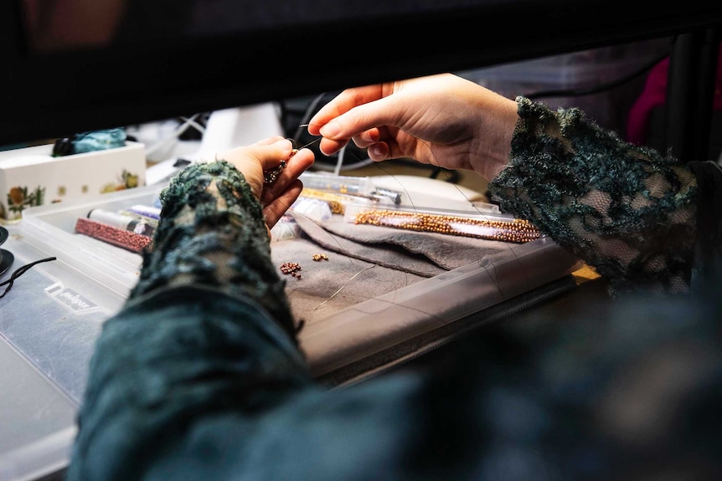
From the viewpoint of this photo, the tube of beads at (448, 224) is 711 mm away.
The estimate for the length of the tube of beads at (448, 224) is 140 mm.
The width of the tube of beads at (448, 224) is 16 mm.
